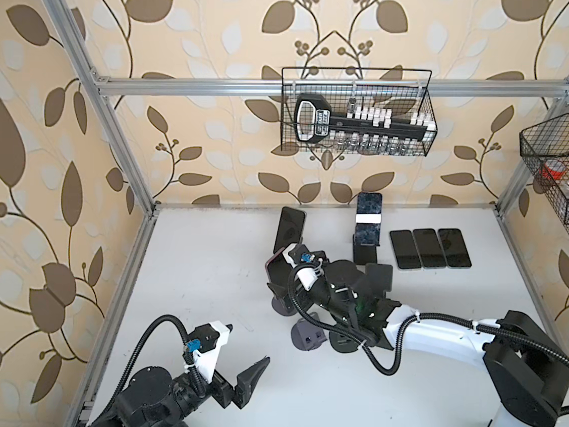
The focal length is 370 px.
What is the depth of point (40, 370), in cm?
77.9
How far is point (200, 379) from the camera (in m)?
0.58
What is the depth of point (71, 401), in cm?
88.7
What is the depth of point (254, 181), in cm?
119.7
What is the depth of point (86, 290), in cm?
94.5
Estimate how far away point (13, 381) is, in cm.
70.3
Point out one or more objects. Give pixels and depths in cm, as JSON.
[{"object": "front right black phone", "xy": [405, 245], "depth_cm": 112.9}, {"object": "green front left phone", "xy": [430, 253], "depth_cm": 110.5}, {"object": "red capped clear item", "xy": [554, 170], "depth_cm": 89.2}, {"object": "back right phone", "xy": [370, 205], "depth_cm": 103.0}, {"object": "purple round stand", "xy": [279, 305], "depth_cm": 99.5}]
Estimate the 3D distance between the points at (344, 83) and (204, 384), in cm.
75.3
